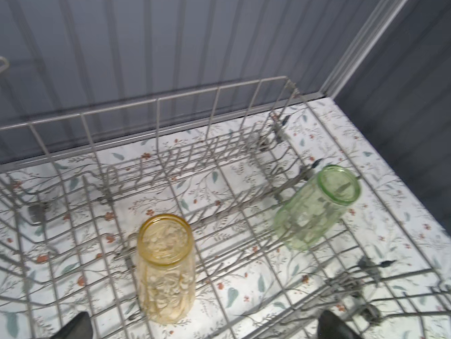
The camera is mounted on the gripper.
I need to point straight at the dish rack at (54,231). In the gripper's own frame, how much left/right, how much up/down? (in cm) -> In the gripper frame, pointing the fingers straight at the dish rack at (54,231) calls for a shift of 25.6 cm to the left and 14.1 cm down.
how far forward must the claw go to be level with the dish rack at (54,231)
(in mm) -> Roughly 257 mm ahead of the tips.
